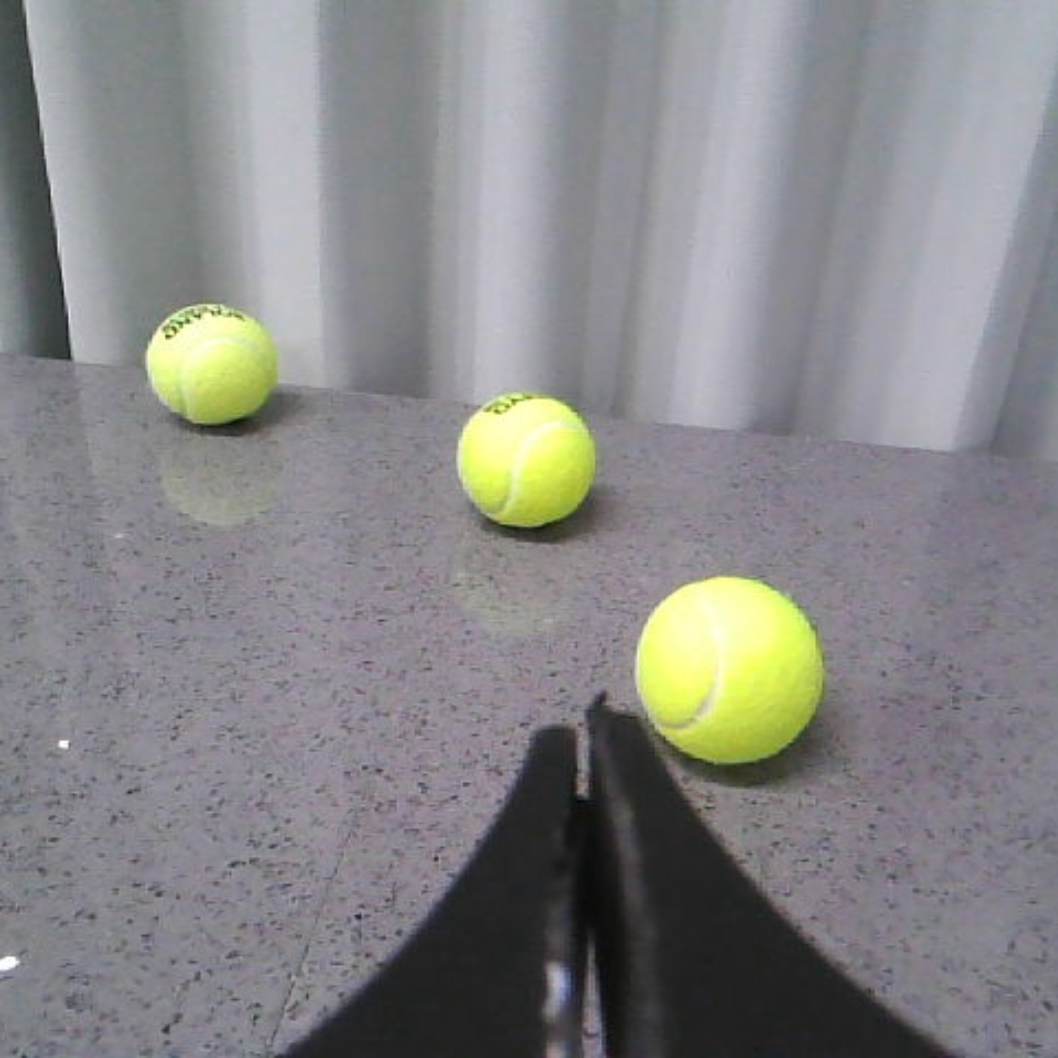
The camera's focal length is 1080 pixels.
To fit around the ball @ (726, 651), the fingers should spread 6.6 centimeters.
